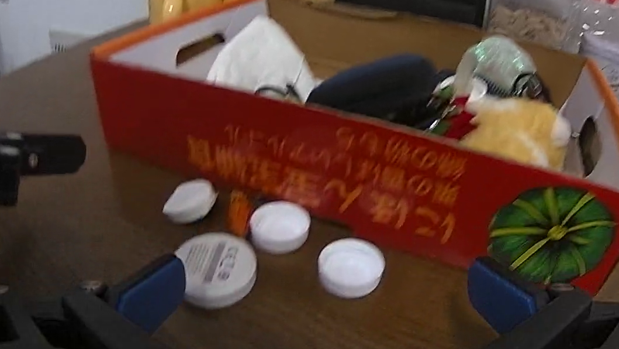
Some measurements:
grip width for the white cap near <351, 266>	30 mm
depth at the red cardboard box near <413, 192>	194 mm
